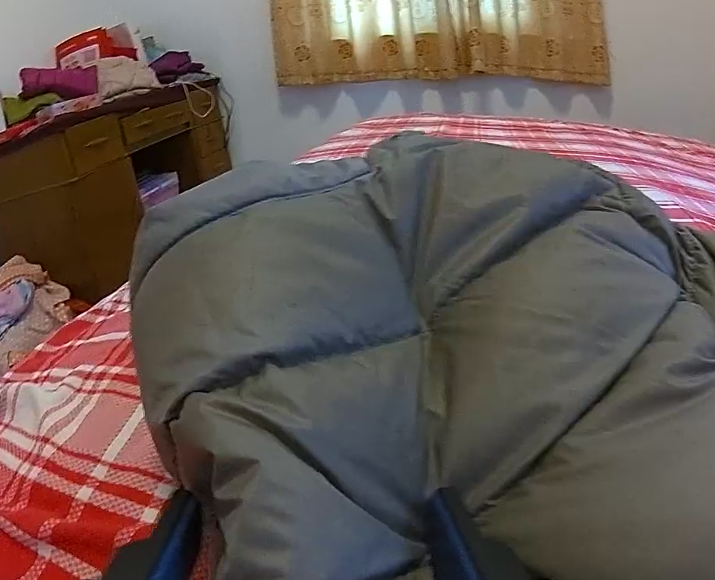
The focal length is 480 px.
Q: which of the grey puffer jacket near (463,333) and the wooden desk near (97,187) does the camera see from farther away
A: The wooden desk, I'd say.
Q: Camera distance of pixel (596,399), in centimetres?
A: About 12.6 centimetres from the camera.
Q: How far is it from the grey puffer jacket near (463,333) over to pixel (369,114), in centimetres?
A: About 219.4 centimetres apart.
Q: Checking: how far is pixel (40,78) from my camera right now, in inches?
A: Depth: 52.2 inches.
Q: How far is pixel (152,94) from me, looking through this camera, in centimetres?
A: It's roughly 166.6 centimetres from the lens.
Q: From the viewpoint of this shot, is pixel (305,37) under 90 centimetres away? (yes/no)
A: no
